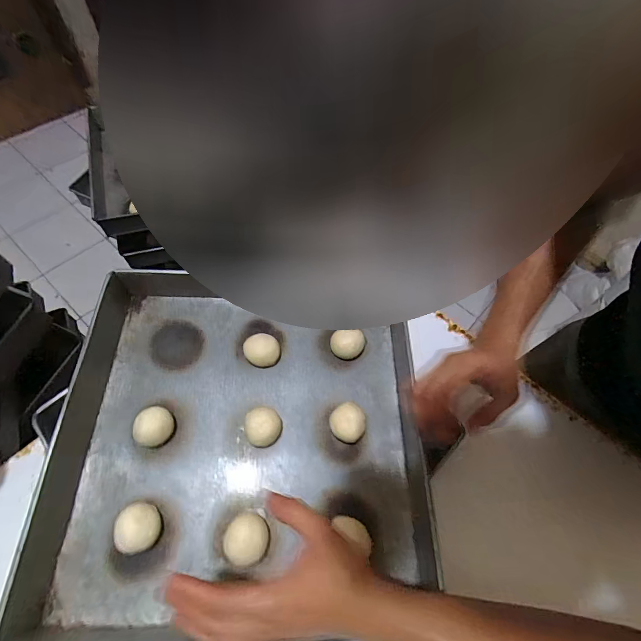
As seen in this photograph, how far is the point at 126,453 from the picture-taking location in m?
0.437

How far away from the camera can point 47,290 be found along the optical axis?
1443mm

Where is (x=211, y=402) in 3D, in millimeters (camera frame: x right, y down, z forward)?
(-147, 111, 478)

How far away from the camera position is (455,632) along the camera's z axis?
27.0cm

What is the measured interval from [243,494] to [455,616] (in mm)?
254

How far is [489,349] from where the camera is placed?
38.0 centimetres

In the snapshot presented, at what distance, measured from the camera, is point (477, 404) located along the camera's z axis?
1.177 ft

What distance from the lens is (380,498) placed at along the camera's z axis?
43.6 centimetres

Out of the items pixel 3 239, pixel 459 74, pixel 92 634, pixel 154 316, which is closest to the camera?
pixel 92 634

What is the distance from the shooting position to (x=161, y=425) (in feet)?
1.427

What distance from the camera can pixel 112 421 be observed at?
45.2 cm

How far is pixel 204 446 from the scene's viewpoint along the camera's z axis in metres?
0.452

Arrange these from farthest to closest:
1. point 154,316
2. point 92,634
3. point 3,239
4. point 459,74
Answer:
point 3,239
point 459,74
point 154,316
point 92,634

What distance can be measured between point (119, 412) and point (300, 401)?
0.770ft

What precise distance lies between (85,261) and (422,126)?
1459 millimetres

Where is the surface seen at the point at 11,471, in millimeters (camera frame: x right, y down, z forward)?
(-412, 201, 471)

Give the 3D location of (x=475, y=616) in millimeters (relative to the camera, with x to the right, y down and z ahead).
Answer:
(123, 236, 281)

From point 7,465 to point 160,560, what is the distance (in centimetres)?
26.9

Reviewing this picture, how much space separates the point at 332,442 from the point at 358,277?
0.256 meters

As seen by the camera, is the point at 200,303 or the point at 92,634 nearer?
the point at 92,634

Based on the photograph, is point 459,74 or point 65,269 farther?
point 65,269

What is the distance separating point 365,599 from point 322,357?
0.959ft

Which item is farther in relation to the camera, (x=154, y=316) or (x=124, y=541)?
(x=154, y=316)
